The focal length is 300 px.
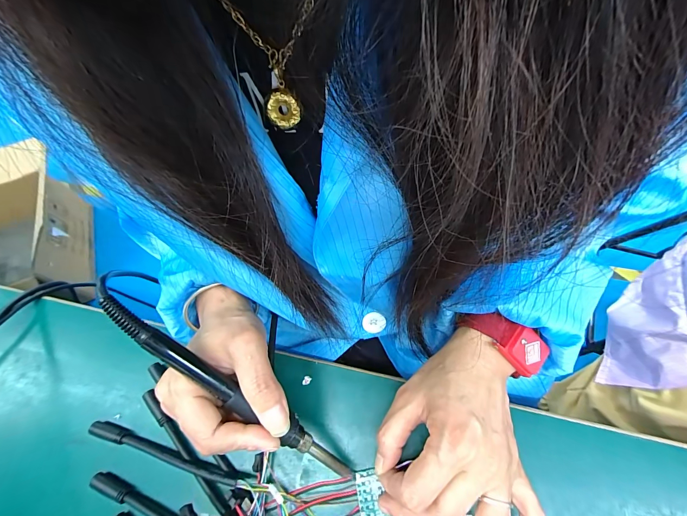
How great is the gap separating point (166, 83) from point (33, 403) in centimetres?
35.1

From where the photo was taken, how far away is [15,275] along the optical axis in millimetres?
1309

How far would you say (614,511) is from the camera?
8.42 inches

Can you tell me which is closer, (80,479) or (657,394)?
(80,479)

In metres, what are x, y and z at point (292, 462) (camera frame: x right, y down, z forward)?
(-0.041, 0.165, 0.244)

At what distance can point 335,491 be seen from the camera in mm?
232

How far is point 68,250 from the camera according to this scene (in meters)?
1.173

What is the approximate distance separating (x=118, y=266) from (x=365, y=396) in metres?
1.541

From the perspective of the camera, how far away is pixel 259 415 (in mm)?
190

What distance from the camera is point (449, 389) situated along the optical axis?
0.207 metres

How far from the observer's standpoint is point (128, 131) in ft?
0.382

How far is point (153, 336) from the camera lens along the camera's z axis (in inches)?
7.00

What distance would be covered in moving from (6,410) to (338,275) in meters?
0.353

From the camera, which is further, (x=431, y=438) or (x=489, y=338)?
(x=489, y=338)

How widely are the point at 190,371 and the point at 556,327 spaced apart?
0.236 meters

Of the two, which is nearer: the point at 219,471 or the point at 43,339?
the point at 219,471

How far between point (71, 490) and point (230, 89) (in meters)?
0.340

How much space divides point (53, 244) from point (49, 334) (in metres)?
1.113

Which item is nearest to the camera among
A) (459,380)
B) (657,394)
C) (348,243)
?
(348,243)

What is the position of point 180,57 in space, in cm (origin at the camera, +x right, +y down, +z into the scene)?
(-6.6, -8.1, 12.3)

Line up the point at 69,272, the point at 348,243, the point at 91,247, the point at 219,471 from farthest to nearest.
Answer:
the point at 91,247
the point at 69,272
the point at 219,471
the point at 348,243

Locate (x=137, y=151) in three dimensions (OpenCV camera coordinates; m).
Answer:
(-0.082, -0.042, 0.121)

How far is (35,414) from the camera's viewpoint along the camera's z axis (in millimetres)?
285
